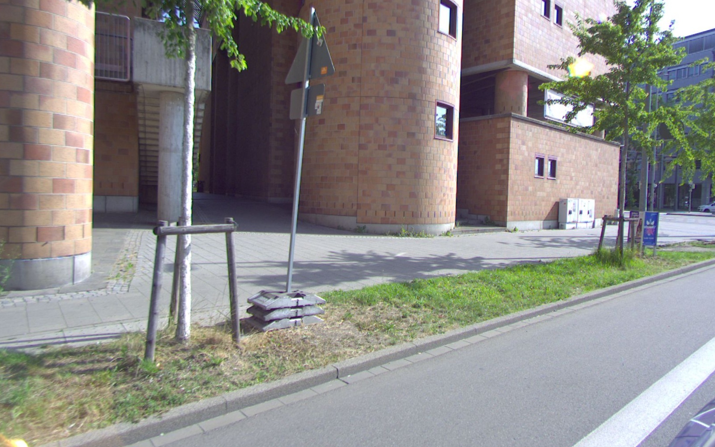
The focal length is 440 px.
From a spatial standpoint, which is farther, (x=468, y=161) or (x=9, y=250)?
(x=468, y=161)

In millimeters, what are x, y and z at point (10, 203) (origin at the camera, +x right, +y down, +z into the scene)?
(-4256, -243, 5325)

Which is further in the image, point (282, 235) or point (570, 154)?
point (570, 154)

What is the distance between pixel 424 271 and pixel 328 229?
5864mm

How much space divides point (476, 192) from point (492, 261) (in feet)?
30.9

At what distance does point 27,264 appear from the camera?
5455mm

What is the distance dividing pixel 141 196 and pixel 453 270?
13503 millimetres

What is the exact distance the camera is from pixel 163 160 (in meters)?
11.2

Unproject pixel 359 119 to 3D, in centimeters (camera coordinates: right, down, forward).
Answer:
(7, -310, 1355)

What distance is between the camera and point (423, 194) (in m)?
14.0

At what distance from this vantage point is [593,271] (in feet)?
29.7

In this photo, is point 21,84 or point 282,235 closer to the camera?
point 21,84

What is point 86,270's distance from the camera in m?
6.05

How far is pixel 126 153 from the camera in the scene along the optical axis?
13.3 meters

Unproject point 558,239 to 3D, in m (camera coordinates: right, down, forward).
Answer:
(6.64, 0.52, 14.62)

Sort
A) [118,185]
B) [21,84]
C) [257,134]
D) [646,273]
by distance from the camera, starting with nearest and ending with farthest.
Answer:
[21,84], [646,273], [118,185], [257,134]

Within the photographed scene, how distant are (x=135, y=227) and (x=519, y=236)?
11712mm

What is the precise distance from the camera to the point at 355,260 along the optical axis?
8.51 metres

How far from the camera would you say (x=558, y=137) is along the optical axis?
19808 millimetres

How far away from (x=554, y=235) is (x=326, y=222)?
325 inches

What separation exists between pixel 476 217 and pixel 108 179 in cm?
1362

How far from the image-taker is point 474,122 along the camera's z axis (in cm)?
1838

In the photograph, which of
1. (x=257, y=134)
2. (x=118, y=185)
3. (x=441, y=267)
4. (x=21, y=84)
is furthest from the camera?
(x=257, y=134)
